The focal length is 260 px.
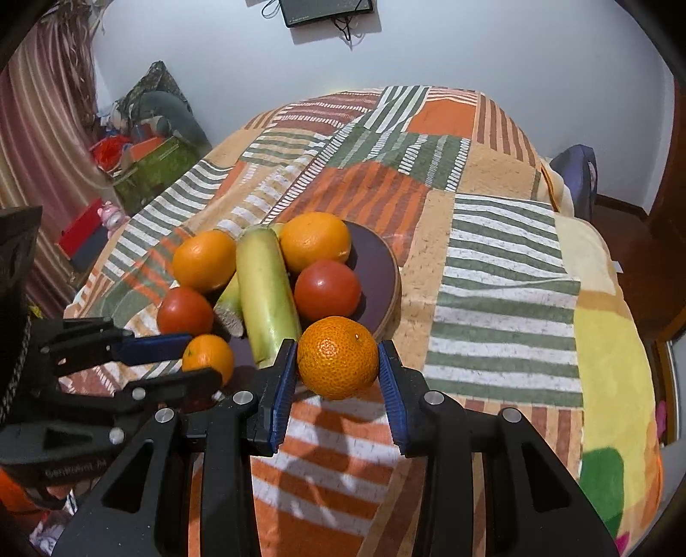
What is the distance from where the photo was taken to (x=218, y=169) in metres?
0.440

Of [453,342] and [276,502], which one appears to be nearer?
[276,502]

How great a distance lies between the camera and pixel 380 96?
480mm

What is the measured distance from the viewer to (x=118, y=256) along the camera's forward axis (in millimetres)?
333

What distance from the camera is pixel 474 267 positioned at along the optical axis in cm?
20.4

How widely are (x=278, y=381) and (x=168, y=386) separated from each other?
2.59 inches

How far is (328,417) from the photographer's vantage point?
14.9 centimetres

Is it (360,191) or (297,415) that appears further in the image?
(360,191)

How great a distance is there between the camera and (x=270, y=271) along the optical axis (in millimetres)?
176

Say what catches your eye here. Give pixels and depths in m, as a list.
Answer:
- dark plate (382, 266): 0.208 m

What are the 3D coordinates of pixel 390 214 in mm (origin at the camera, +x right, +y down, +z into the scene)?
(58, -74, 273)

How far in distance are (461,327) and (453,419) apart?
0.419ft

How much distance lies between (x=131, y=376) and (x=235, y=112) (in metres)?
1.492

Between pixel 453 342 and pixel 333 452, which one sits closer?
pixel 333 452

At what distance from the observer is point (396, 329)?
0.188 metres

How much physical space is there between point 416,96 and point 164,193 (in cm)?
55.4

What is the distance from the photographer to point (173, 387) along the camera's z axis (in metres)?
0.105

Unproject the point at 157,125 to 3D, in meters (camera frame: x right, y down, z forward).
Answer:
(-1.021, -0.912, 1.061)
